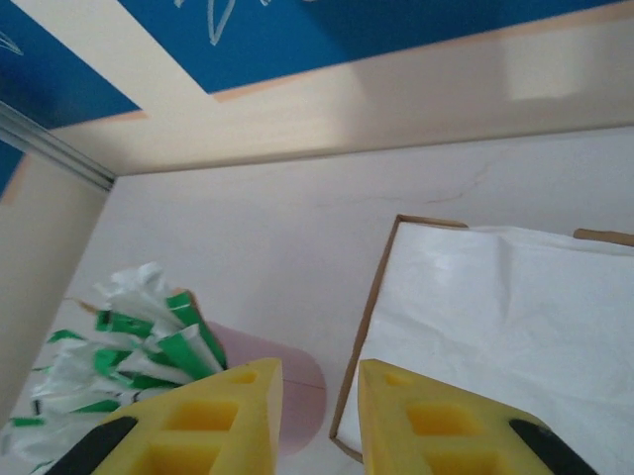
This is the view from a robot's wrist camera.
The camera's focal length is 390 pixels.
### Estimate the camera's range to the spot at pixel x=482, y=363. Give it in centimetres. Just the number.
29.4

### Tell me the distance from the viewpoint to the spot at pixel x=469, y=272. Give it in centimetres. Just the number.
32.0

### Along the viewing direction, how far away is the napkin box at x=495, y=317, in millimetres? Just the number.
301

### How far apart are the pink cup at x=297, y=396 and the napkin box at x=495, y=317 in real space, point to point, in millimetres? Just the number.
177

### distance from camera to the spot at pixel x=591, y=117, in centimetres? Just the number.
37.3

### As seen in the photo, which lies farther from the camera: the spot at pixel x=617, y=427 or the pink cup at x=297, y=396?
pink cup at x=297, y=396

